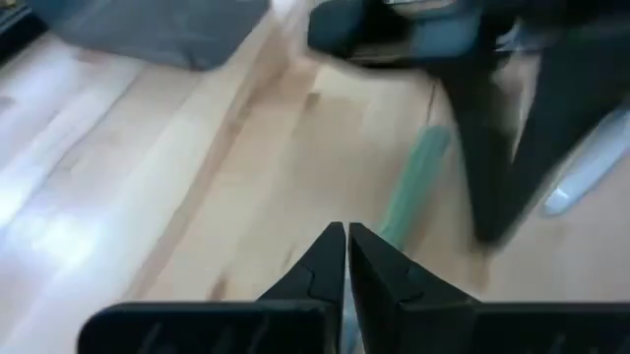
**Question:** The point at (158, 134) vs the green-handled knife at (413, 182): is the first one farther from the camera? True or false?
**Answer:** True.

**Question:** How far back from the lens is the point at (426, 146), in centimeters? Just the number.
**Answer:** 20.2

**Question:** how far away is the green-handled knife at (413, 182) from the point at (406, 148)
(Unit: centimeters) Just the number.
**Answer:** 2.5

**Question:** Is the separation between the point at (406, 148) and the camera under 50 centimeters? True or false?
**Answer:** True.

